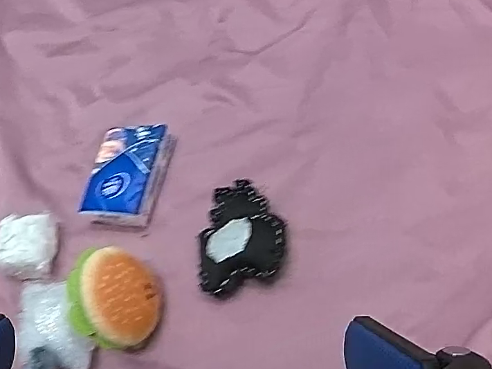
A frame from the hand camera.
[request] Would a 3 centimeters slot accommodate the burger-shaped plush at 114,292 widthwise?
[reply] no
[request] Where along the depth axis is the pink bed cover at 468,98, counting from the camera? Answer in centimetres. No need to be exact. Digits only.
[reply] 28
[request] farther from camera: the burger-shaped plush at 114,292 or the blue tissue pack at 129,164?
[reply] blue tissue pack
